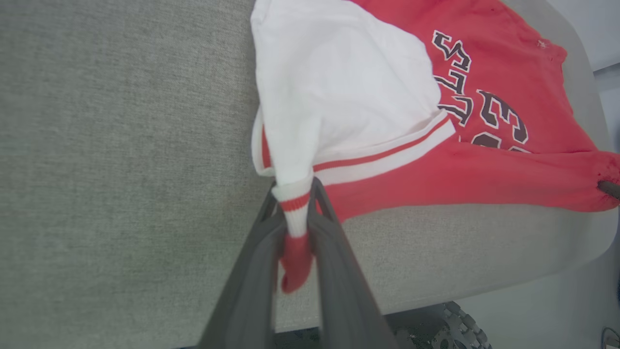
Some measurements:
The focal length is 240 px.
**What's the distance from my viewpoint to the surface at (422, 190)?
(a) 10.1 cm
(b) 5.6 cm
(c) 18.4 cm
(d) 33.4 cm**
c

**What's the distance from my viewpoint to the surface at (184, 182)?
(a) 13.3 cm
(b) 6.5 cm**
a

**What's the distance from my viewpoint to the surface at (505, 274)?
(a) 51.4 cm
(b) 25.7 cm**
b

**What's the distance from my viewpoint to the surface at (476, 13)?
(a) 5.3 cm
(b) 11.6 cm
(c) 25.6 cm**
c

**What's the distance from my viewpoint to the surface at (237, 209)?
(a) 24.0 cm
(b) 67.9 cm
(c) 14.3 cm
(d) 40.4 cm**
c

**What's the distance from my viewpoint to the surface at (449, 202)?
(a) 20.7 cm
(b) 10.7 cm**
a

